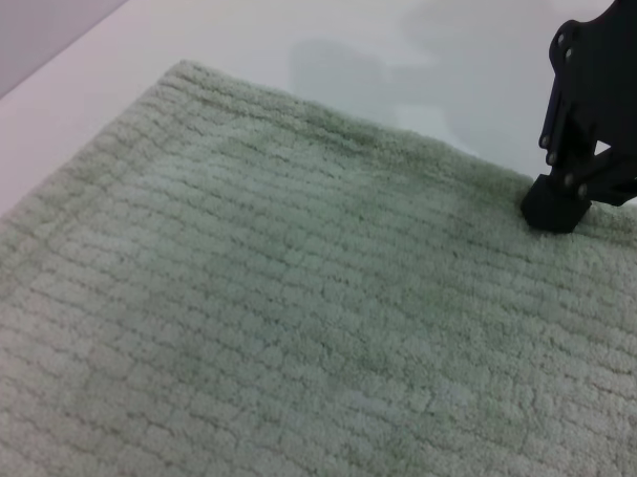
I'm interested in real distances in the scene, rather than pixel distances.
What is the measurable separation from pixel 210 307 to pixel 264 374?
3.6cm

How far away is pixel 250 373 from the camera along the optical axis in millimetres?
228

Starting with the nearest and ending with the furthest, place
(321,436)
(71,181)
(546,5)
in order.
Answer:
(321,436) < (71,181) < (546,5)

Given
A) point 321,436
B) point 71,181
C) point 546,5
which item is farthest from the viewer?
point 546,5

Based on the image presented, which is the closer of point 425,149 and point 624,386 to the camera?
point 624,386

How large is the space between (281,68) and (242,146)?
6.8 cm

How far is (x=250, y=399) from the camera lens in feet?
0.728

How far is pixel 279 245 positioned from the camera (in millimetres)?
265

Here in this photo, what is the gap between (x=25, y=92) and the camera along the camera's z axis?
1.088 ft

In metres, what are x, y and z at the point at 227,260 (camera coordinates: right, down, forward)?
(-0.037, 0.009, 0.260)

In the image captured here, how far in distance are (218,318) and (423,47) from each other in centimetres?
20.7

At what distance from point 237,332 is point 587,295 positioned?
0.136m

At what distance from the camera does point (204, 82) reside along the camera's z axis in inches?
12.78

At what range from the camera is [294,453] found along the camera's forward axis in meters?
0.211

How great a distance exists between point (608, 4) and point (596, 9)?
0.011m

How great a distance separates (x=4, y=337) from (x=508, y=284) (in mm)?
192

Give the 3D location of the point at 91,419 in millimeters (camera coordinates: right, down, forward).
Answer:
(-76, 61, 216)

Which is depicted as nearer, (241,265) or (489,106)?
(241,265)

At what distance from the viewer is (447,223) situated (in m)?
0.274

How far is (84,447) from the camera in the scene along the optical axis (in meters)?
0.211

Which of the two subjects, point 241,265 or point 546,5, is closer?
point 241,265

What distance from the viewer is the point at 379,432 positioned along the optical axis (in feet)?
0.710

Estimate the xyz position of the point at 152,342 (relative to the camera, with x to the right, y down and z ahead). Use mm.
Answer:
(-61, 38, 235)
